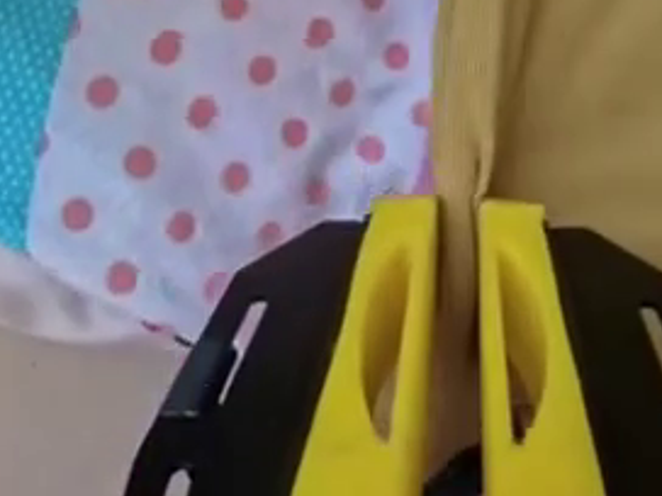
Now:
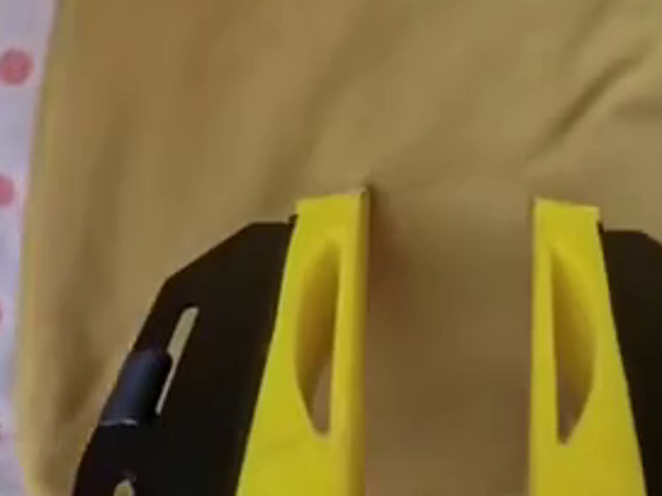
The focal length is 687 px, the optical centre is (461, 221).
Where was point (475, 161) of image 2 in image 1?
out of view
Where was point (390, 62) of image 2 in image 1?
out of view
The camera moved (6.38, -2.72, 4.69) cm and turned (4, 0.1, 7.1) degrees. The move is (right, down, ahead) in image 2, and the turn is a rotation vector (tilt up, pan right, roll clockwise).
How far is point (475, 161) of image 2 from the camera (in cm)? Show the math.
Match in image 1: out of view, so can't triangulate
Depth ≈ 19.0 cm
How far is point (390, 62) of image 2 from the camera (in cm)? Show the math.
Match in image 1: out of view, so can't triangulate
Depth ≈ 17.5 cm
